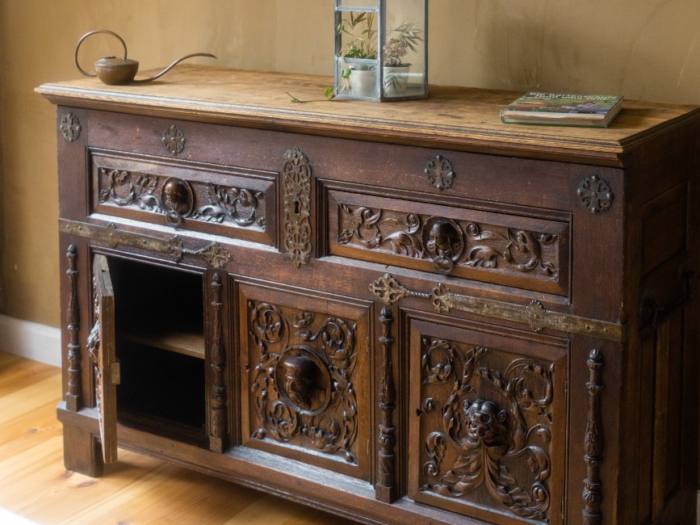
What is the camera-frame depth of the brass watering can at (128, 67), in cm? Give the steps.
Edges: (90, 30), (215, 58)
Real size across the line of sight ≈ 30.4 cm
Apparent size = √((215 − 90)² + (58 − 30)²) = 128 px
Focal length ≈ 1090 px
Distance = focal length × real size ÷ apparent size = 1090 × 30.4 ÷ 128 = 258.9 cm
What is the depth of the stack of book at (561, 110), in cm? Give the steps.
Edges: (503, 108), (620, 112)
Real size across the line of sight ≈ 21.8 cm
Apparent size = √((620 − 503)² + (112 − 108)²) = 117 px
Distance = focal length × real size ÷ apparent size = 1090 × 21.8 ÷ 117 = 203.1 cm
